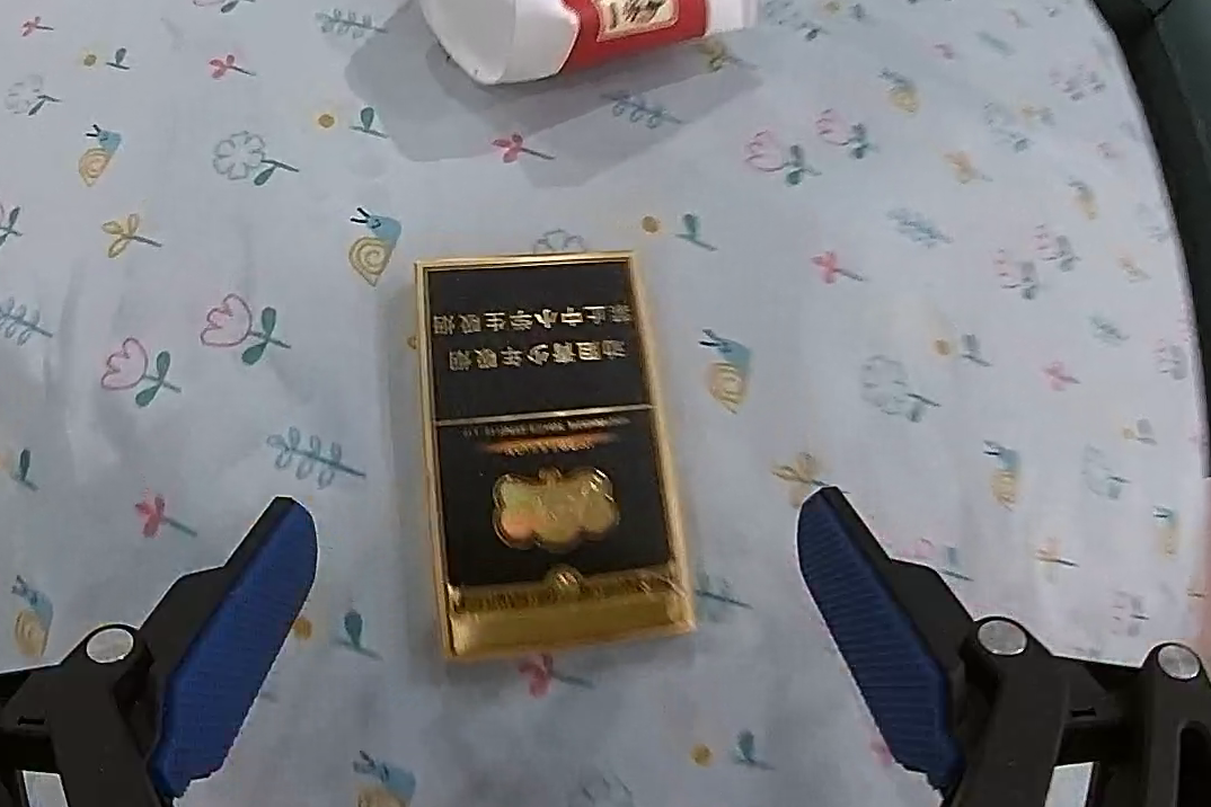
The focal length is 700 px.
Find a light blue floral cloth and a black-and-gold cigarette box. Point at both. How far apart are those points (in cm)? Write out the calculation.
Light blue floral cloth: pixel (63, 145), depth ≈ 17.4 cm
Black-and-gold cigarette box: pixel (546, 441), depth ≈ 14.9 cm
Gap across the image ≈ 17.1 cm
Depth gap = 17.4 - 14.9 = 2.5 cm
Total distance = √(gap across the image² + depth gap²) = √(17.1² + 2.5²) = 17.3 cm
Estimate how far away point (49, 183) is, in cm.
16.9
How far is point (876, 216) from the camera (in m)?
0.200
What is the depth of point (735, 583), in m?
0.154
